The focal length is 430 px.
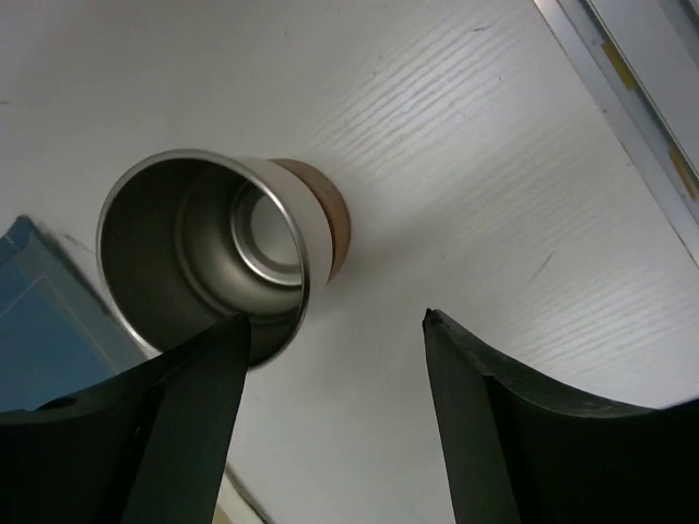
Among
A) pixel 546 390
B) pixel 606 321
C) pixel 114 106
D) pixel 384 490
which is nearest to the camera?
pixel 546 390

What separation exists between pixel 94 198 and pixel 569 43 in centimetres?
25.2

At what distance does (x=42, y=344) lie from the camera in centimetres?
27.3

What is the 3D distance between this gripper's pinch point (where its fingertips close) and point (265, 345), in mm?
29

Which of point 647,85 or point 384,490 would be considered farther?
point 384,490

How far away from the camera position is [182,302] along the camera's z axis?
17.7 cm

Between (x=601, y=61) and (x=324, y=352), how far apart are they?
188mm

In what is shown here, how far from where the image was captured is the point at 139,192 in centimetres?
15.4

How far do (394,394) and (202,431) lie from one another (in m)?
0.147

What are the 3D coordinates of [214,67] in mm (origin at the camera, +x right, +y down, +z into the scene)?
(-68, -98, 211)

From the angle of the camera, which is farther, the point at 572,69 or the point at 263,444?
the point at 263,444

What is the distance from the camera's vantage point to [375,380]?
23.4 cm

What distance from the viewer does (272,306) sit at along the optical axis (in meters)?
0.209

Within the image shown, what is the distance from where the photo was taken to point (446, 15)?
0.186m

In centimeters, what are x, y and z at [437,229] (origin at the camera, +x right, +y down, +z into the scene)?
(4.1, -1.7, 20.8)

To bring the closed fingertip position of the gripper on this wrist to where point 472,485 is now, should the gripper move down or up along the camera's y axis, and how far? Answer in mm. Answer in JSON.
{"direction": "down", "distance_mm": 28}

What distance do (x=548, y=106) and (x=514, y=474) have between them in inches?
6.56

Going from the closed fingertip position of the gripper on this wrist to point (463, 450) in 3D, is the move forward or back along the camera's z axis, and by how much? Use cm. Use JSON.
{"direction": "back", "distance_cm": 5.0}

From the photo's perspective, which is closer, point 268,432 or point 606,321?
point 606,321

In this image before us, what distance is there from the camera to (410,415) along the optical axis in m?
0.234

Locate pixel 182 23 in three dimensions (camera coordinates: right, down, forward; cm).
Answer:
(-8.3, -11.9, 20.9)

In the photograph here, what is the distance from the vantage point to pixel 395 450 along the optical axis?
24.1 centimetres

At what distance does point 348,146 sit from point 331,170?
0.047 feet

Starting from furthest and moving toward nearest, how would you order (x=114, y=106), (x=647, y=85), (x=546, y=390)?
1. (x=114, y=106)
2. (x=647, y=85)
3. (x=546, y=390)

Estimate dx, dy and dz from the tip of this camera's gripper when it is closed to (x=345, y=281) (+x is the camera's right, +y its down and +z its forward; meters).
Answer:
(0.002, -0.011, 0.075)

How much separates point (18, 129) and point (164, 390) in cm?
24.4

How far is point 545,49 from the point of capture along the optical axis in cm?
18.1
